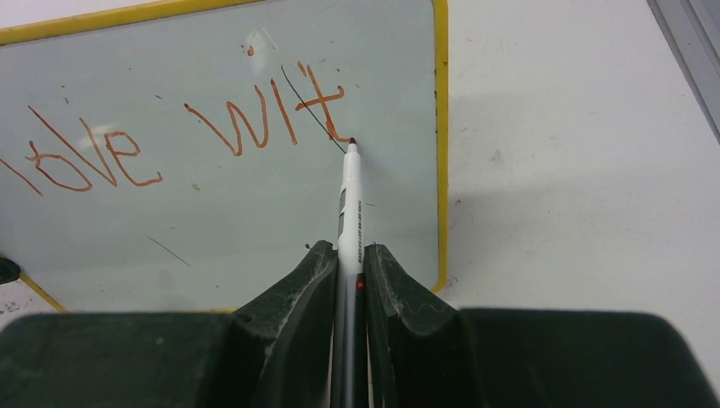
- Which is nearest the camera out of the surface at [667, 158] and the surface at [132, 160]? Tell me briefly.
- It looks like the surface at [132, 160] is nearer.
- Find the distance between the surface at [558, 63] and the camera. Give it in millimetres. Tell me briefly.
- Estimated at 356mm.
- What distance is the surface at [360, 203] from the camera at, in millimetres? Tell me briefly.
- Roughly 149mm.
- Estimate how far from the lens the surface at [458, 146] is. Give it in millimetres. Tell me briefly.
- Somewhere near 336mm.
